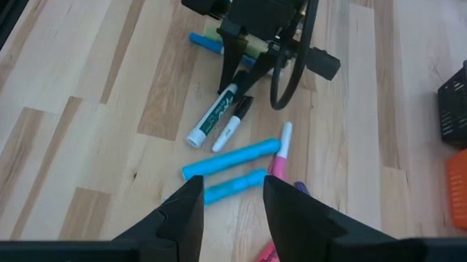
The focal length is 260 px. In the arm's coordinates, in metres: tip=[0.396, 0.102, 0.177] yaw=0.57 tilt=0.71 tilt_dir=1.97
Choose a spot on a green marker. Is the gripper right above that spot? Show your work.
Green marker: pixel (197, 134)
Going straight down, the gripper lands at: (192, 212)
Offset right in the image ≈ 0.002 m
Offset up in the image ≈ 0.085 m
Image right, in the arm's axes = (cos(yaw), sin(yaw)) = (cos(0.57), sin(0.57)) = (0.842, 0.540)
Image up, in the arm's axes = (-sin(yaw), cos(yaw)) = (-0.540, 0.842)
Move = offset right * image right + offset up * image up = 0.002 * (0.842, 0.540) + 0.085 * (-0.540, 0.842) = (-0.044, 0.073) m
New position = tip + move = (0.396, 0.102) + (-0.044, 0.073) = (0.352, 0.175) m
Length of the move = sqrt((-0.044)^2 + 0.073^2) = 0.085 m
Lined up (within 0.02 m)? 0.085 >= 0.02, so no
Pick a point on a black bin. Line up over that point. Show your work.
Black bin: pixel (453, 89)
Going straight down, the gripper lands at: (192, 212)
Offset right in the image ≈ 0.352 m
Offset up in the image ≈ 0.164 m
Image right, in the arm's axes = (cos(yaw), sin(yaw)) = (cos(0.57), sin(0.57)) = (0.842, 0.540)
Image up, in the arm's axes = (-sin(yaw), cos(yaw)) = (-0.540, 0.842)
Move = offset right * image right + offset up * image up = 0.352 * (0.842, 0.540) + 0.164 * (-0.540, 0.842) = (0.208, 0.328) m
New position = tip + move = (0.396, 0.102) + (0.208, 0.328) = (0.604, 0.430) m
Length of the move = sqrt(0.208^2 + 0.328^2) = 0.388 m
Lined up before the move (within 0.02 m)? 0.388 >= 0.02, so no
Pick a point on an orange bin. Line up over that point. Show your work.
Orange bin: pixel (455, 196)
Going straight down, the gripper lands at: (192, 212)
Offset right in the image ≈ 0.328 m
Offset up in the image ≈ 0.021 m
Image right, in the arm's axes = (cos(yaw), sin(yaw)) = (cos(0.57), sin(0.57)) = (0.842, 0.540)
Image up, in the arm's axes = (-sin(yaw), cos(yaw)) = (-0.540, 0.842)
Move = offset right * image right + offset up * image up = 0.328 * (0.842, 0.540) + 0.021 * (-0.540, 0.842) = (0.265, 0.195) m
New position = tip + move = (0.396, 0.102) + (0.265, 0.195) = (0.661, 0.297) m
Length of the move = sqrt(0.265^2 + 0.195^2) = 0.329 m
Lined up before the move (within 0.02 m)? 0.329 >= 0.02, so no
